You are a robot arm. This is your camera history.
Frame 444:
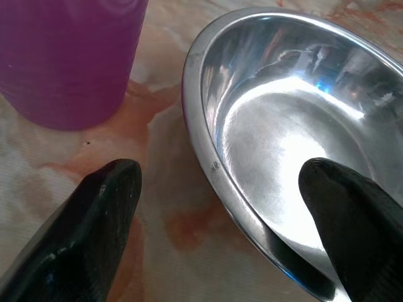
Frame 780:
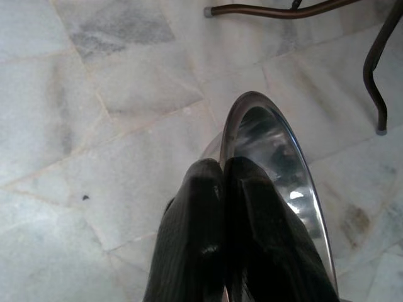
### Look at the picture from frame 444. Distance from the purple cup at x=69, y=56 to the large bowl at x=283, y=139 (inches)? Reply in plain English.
Just about 4.8 inches.

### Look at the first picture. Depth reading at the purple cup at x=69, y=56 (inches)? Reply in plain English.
Roughly 3.5 inches.

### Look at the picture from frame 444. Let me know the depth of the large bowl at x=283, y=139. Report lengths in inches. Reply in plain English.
It's about 6.3 inches away.

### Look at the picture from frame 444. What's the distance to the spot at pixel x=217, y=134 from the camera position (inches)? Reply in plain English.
Around 5.6 inches.

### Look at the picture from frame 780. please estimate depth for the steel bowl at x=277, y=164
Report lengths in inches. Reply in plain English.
Close to 7.7 inches.

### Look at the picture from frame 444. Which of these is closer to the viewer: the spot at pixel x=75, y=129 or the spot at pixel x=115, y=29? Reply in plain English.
It looks like the spot at pixel x=115, y=29 is nearer.

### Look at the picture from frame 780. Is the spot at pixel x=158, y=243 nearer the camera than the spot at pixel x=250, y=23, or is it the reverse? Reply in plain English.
Looks like the spot at pixel x=158, y=243.

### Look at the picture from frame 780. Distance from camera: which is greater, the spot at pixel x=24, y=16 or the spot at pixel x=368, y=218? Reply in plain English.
the spot at pixel x=368, y=218

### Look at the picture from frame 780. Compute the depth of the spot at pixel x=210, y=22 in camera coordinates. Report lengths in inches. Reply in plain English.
Estimated at 28.4 inches.

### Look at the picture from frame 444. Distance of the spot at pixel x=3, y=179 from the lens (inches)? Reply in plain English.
4.3 inches from the camera.

